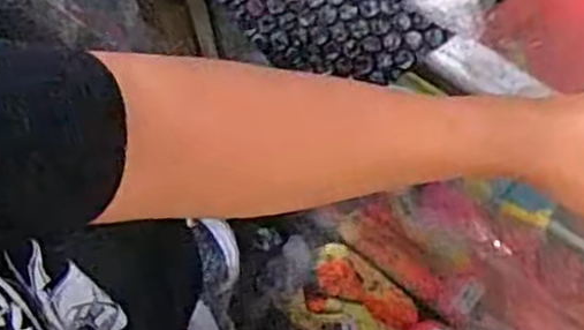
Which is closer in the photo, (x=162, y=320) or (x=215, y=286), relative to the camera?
(x=162, y=320)

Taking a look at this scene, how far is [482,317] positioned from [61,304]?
92.1 centimetres

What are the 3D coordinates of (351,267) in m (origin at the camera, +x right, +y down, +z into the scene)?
(0.091, 0.155, 1.216)

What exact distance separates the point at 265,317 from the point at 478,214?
0.476 meters

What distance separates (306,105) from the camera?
0.450 meters

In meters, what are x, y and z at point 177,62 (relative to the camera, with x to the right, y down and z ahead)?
(-0.061, -0.054, 0.427)

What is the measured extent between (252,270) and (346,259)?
17.4 centimetres

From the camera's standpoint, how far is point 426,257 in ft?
3.998

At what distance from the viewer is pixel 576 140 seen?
44.7cm

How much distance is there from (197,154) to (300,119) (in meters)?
0.061

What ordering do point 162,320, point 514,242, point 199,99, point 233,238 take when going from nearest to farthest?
point 199,99
point 162,320
point 514,242
point 233,238

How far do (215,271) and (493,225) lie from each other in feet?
1.680

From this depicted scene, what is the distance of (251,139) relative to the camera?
1.463 ft

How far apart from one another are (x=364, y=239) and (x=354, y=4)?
74.4 centimetres

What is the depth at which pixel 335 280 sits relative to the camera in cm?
121.6

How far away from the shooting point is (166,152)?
426mm

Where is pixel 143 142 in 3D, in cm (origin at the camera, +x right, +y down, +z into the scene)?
(-7.7, -1.2, 41.5)

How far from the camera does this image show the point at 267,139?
449 mm

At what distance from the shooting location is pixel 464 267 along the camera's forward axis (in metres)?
1.218

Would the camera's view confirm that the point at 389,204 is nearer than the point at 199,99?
No

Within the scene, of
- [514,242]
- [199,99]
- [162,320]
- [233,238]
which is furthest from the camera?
[233,238]

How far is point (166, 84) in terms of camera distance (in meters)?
0.422
